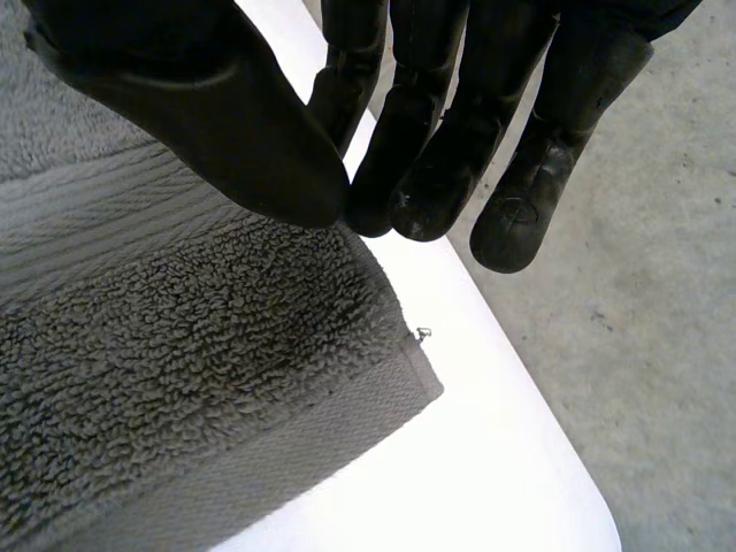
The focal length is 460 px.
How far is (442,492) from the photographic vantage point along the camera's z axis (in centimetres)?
31.9

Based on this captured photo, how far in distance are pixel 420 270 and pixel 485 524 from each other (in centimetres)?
24.4

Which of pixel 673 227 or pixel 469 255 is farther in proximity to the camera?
pixel 469 255

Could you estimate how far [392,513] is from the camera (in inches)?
10.73

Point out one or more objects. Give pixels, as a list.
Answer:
- towel [174,368]

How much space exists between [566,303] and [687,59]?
276mm

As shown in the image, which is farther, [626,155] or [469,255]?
[469,255]

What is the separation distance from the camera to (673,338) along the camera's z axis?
486 millimetres

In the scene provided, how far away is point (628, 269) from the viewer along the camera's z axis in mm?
498

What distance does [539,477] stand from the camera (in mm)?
448

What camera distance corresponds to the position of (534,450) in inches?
18.50

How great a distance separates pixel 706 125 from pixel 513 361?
0.317 metres

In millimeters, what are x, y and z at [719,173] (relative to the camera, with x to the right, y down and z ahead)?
(352, -98, 444)

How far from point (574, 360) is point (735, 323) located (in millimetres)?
161

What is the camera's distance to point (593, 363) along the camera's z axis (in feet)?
1.740

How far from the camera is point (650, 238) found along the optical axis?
1.582ft

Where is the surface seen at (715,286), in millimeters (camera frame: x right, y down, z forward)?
(360, 15, 460)
